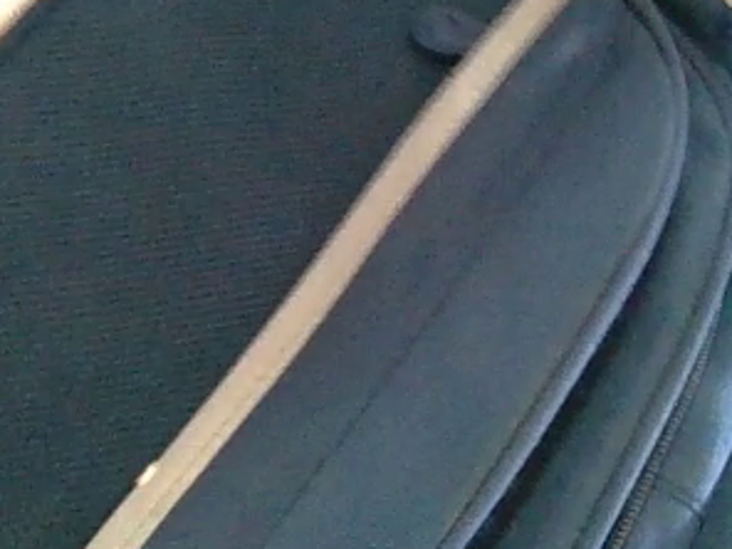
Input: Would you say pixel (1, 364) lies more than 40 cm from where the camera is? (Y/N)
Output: N
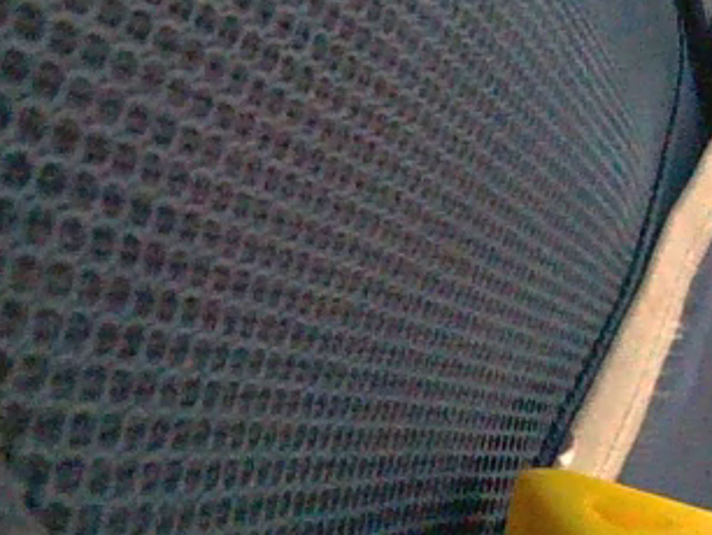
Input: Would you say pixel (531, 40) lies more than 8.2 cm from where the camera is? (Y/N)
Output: Y
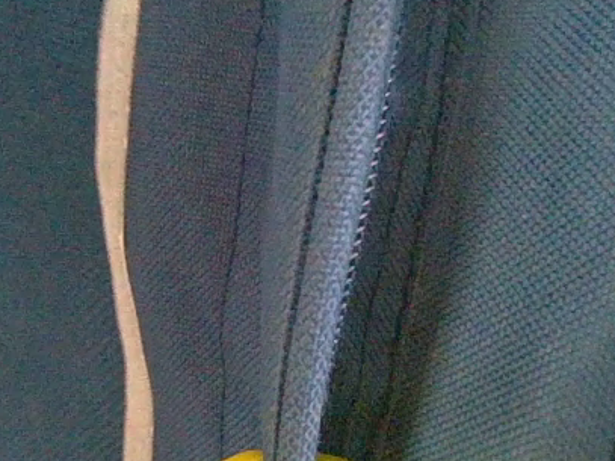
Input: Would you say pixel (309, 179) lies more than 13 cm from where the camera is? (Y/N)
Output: N
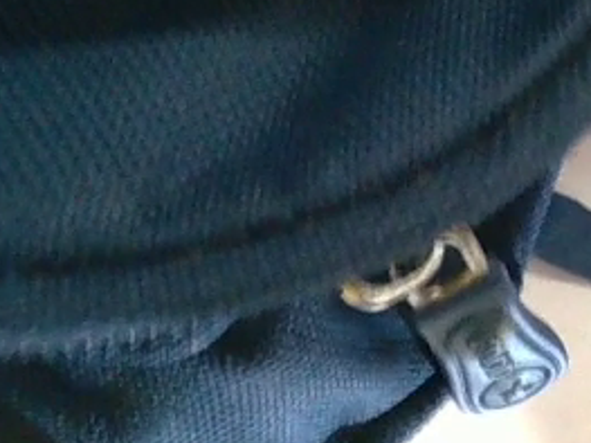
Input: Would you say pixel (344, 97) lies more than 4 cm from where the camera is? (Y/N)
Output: Y
